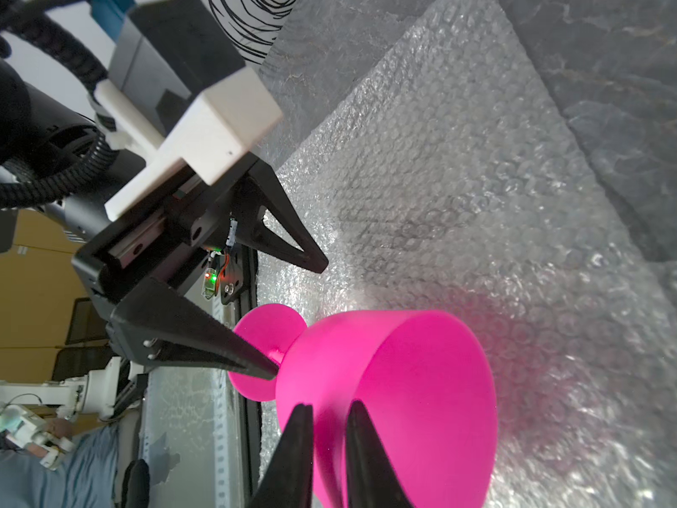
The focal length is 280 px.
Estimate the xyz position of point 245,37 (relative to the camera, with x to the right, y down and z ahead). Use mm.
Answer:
(-167, -360, 501)

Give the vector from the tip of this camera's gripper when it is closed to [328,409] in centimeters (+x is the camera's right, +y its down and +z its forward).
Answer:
(-0.1, -0.3, -0.3)

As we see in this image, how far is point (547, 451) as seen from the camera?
132 mm

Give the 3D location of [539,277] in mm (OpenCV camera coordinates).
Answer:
(99, 11, 144)

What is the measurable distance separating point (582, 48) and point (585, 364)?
144 mm

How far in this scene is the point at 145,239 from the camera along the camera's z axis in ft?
0.45

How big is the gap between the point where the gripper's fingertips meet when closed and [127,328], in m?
0.09

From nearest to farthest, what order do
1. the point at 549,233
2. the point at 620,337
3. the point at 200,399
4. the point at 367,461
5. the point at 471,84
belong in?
1. the point at 367,461
2. the point at 620,337
3. the point at 549,233
4. the point at 471,84
5. the point at 200,399

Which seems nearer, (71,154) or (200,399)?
(71,154)

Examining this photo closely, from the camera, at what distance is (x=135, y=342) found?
0.424ft

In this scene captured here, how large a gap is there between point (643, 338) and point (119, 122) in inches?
8.39

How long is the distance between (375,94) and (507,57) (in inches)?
4.24

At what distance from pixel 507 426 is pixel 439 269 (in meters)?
0.08

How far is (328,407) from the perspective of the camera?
0.09 m

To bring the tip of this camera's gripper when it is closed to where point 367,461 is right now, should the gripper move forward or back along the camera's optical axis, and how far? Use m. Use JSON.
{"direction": "back", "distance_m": 0.028}

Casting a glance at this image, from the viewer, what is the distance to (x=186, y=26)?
0.09 metres

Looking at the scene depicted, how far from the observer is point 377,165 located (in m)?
0.24

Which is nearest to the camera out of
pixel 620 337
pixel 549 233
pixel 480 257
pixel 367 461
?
pixel 367 461

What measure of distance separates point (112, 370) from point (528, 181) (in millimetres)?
1077

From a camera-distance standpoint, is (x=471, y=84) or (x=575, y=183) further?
(x=471, y=84)

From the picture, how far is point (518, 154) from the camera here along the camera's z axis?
16.1cm

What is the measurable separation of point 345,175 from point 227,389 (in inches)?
11.36

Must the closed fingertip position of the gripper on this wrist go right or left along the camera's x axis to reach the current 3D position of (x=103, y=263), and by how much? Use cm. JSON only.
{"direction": "left", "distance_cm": 10.0}

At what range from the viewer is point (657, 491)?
108 millimetres

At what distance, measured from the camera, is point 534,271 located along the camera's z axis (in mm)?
146

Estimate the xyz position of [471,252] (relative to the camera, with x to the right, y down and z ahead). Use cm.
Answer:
(7.8, -0.1, 17.0)

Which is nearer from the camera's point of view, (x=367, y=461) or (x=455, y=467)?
(x=367, y=461)
